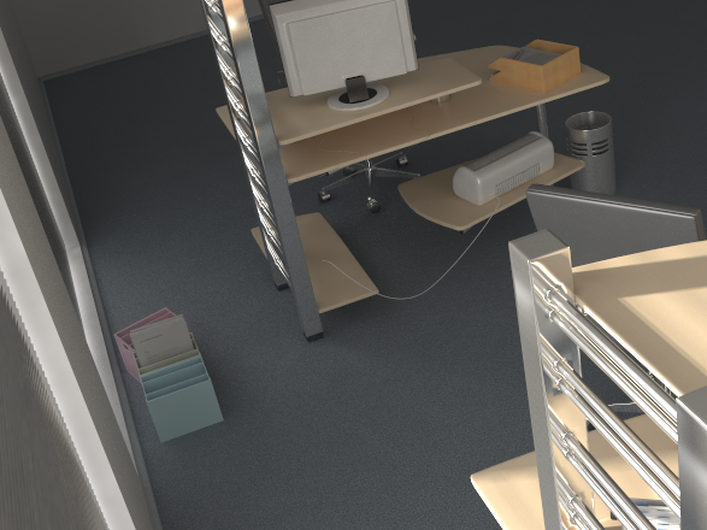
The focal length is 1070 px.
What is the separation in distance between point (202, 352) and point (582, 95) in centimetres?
279

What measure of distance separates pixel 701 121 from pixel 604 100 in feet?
2.03

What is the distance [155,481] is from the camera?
3.82 metres

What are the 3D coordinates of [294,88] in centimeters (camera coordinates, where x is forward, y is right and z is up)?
(416, -23, 69)

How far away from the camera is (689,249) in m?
1.76

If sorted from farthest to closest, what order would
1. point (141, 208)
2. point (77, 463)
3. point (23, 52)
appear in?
point (23, 52) > point (141, 208) > point (77, 463)

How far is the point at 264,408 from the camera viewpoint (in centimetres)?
407

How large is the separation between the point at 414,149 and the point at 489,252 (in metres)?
1.24

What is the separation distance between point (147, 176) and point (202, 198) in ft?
1.83

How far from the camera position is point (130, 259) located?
210 inches

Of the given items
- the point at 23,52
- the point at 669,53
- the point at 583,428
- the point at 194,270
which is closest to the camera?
the point at 583,428

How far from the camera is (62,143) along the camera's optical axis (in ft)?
22.6

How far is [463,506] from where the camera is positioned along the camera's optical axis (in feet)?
11.2

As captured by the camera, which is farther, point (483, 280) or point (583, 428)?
point (483, 280)

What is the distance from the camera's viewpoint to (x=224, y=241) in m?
5.30

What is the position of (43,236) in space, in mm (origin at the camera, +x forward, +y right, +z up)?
(3165, -914, 84)

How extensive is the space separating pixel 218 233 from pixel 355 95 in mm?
1516

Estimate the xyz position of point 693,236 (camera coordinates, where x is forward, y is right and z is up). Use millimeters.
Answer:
(2723, 869, 72)

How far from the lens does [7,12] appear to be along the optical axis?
6473 millimetres

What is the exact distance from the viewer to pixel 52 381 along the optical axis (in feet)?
8.52

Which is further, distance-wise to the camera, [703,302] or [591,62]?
[591,62]

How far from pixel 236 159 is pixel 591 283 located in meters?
4.59

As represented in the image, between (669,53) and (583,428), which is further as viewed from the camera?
(669,53)
